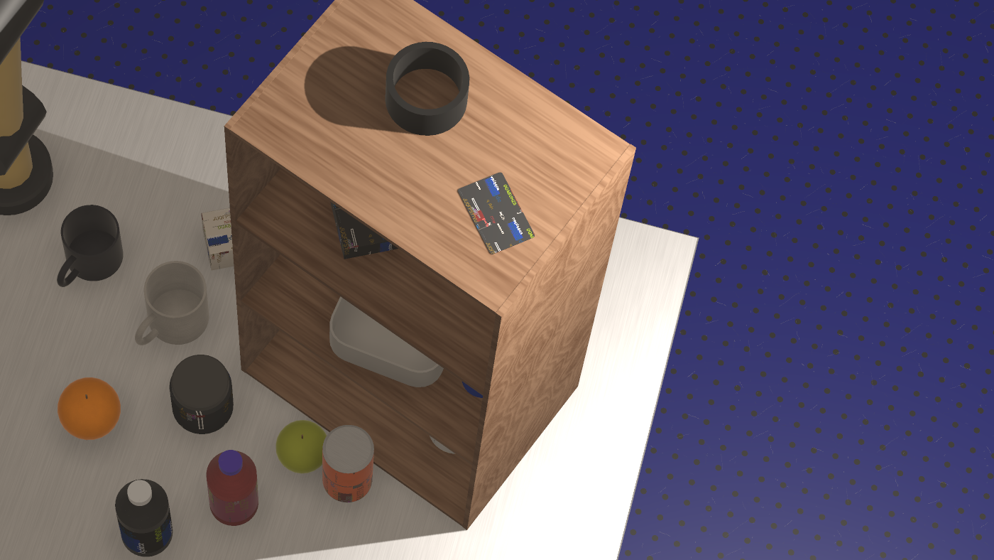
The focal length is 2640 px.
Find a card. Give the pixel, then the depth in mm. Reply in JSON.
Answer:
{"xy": [496, 213], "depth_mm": 2869}

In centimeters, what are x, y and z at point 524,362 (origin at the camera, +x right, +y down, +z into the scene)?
(3.2, 9.7, 310.3)

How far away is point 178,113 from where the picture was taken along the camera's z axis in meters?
3.694

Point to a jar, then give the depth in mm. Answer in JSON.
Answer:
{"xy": [201, 394], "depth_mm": 3423}

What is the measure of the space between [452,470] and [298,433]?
21.4 cm

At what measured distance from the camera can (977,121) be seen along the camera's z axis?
4.582 m

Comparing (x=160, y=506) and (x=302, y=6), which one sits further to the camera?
(x=302, y=6)

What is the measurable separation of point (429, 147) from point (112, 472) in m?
0.823

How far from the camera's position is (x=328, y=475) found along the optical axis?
340.9cm

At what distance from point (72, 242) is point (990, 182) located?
171.2 centimetres

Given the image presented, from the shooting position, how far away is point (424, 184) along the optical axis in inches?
113.36

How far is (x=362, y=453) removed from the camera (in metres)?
3.376

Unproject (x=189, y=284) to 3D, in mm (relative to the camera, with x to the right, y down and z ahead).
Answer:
(-415, 6, 3559)

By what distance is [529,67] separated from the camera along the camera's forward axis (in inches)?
179.95

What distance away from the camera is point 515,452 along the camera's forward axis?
3.439 m

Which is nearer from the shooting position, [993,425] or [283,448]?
[283,448]

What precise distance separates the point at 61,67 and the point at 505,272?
1.868m

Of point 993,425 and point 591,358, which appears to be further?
point 993,425

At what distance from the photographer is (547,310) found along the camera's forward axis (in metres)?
3.032
